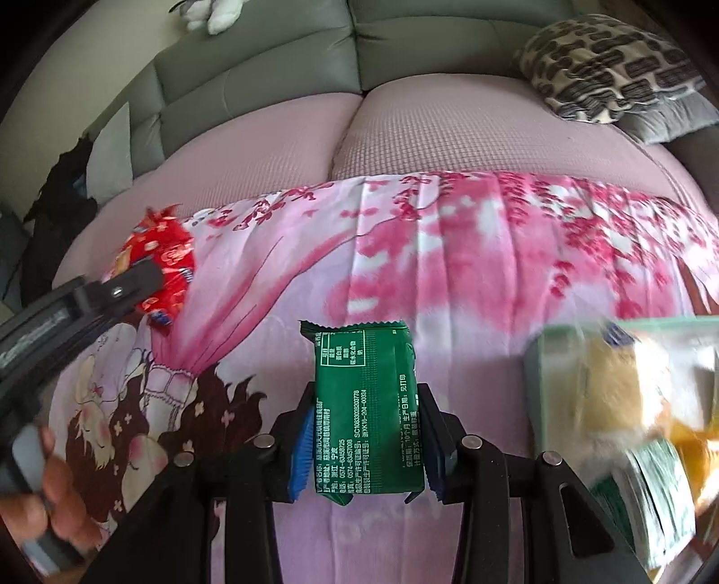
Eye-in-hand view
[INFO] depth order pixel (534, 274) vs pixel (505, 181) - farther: pixel (505, 181)
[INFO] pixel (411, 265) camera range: 181 mm
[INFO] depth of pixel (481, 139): 259 mm
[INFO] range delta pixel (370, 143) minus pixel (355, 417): 218 mm
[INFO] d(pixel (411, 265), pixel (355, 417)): 116 mm
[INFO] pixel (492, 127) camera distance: 268 mm
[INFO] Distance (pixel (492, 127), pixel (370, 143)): 167 mm
